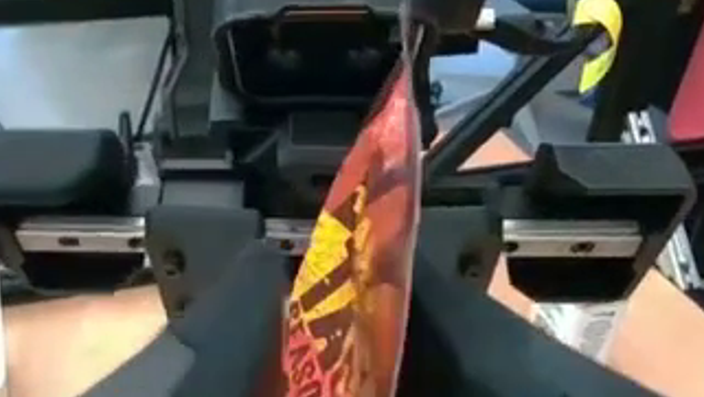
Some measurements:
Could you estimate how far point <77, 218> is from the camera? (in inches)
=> ~7.4 in
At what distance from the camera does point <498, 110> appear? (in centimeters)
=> ~59.8 cm
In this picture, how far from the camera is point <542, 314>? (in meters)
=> ~0.504 m
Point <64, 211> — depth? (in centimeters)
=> ~18.9 cm
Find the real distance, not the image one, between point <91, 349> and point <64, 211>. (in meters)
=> ~0.340 m
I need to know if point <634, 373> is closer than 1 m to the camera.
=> yes
